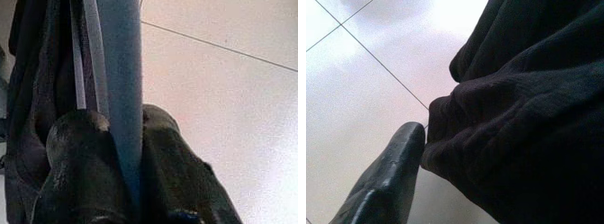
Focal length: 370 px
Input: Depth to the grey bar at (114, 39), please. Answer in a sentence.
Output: Looking through the camera, the grey bar at (114, 39) is about 6.3cm away.
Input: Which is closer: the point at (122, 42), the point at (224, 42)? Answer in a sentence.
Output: From the camera's viewpoint, the closer of the point at (122, 42) and the point at (224, 42) is the point at (122, 42).
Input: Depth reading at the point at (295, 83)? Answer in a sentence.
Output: The photo places the point at (295, 83) at a depth of 113.5cm.
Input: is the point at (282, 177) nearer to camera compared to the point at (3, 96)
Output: No
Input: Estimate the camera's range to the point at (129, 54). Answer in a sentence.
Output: The distance from the camera to the point at (129, 54) is 6.4cm.
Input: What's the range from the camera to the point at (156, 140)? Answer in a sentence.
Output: Measured from the camera, the point at (156, 140) is 7.2cm away.
